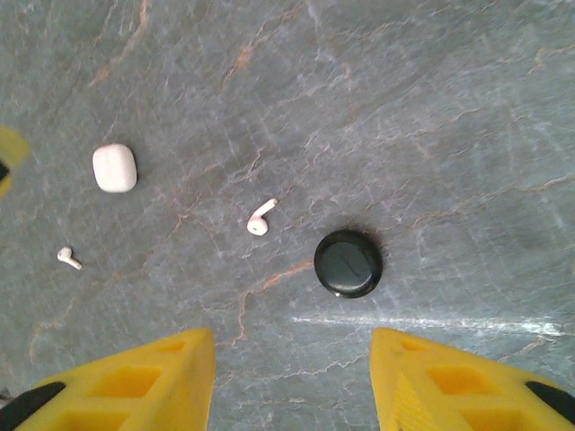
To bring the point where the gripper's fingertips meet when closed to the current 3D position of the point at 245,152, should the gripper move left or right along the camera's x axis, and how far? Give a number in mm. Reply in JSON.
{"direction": "left", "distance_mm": 37}

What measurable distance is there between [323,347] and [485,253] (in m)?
0.143

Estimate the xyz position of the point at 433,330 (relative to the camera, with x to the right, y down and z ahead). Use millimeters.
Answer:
(99, 82, 242)

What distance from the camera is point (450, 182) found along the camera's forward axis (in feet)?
0.726

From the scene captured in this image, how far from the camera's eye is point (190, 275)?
0.335m

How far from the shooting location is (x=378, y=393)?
0.086 meters

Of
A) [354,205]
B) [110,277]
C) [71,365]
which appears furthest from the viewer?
[71,365]

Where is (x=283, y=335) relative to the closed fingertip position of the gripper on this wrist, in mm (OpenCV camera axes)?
(-7, 70, 206)

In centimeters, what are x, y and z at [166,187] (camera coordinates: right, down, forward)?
(-11.7, -2.4, 32.8)

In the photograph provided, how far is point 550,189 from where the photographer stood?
0.653 ft

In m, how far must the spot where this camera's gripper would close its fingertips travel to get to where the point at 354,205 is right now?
0.169

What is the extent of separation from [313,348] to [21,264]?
429mm

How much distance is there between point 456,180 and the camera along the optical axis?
220 millimetres

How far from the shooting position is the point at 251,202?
0.290 meters

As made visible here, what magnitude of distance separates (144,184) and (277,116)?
6.26 inches

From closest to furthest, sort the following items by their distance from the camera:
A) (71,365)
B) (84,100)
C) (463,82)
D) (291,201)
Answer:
(463,82) < (291,201) < (84,100) < (71,365)

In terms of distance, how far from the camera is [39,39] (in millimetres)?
373

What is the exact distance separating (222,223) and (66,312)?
28.7 cm

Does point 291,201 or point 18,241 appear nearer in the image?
point 291,201

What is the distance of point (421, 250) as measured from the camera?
0.776ft

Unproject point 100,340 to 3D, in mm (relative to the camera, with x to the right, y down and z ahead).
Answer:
(-231, 155, 421)

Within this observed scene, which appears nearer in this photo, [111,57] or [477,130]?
[477,130]

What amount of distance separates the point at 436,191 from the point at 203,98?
0.198 m

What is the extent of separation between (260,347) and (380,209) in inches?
6.55

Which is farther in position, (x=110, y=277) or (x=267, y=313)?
(x=110, y=277)

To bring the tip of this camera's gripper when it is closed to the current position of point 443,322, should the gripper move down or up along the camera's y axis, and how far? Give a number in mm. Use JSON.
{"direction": "down", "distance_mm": 40}

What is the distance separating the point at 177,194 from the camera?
1.064ft
